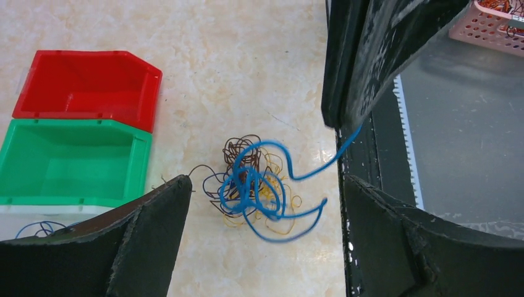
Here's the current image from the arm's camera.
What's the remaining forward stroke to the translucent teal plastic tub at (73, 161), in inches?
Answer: 7.2 inches
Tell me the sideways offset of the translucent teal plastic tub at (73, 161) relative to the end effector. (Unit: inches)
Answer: left 12.5 inches
